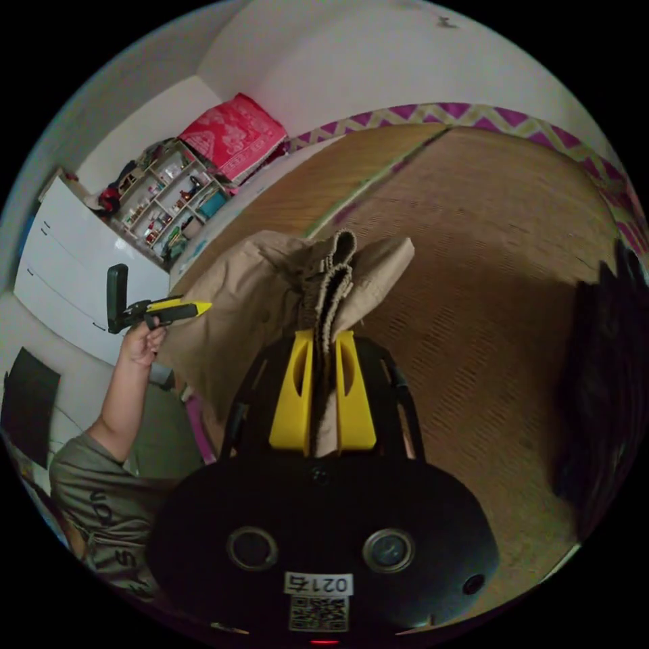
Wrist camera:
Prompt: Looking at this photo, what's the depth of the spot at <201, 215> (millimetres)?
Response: ~1947 mm

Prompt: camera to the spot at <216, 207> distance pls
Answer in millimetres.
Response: ~1986 mm

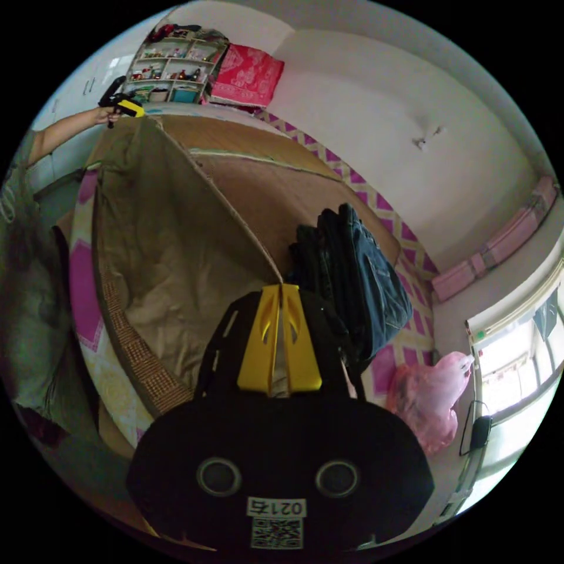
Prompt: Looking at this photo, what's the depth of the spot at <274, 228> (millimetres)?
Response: ~547 mm

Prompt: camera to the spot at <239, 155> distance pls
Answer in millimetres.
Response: ~736 mm

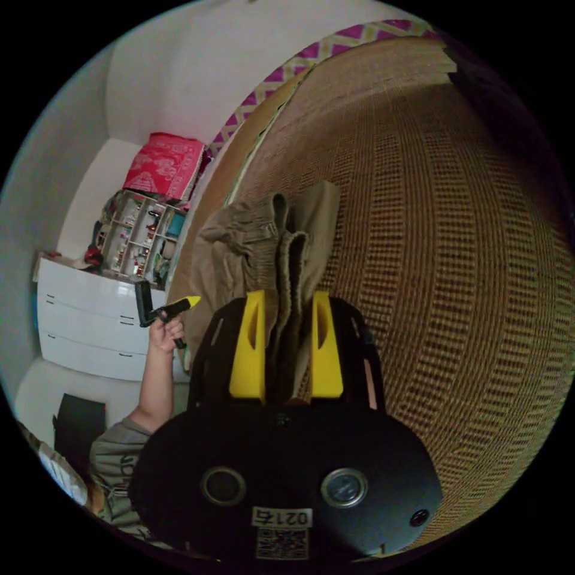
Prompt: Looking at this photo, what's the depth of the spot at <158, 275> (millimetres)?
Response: ~2156 mm

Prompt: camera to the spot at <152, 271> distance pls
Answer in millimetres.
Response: ~2254 mm

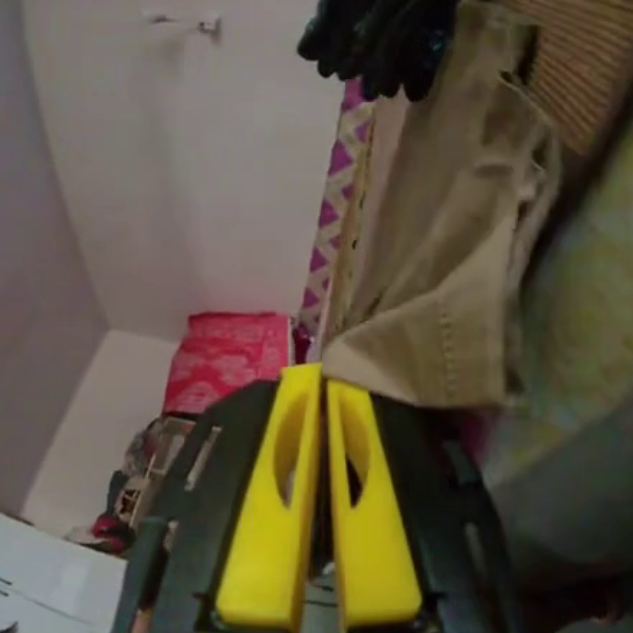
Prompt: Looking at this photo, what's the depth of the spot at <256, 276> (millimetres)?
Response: ~3166 mm

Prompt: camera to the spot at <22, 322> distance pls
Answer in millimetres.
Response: ~2601 mm

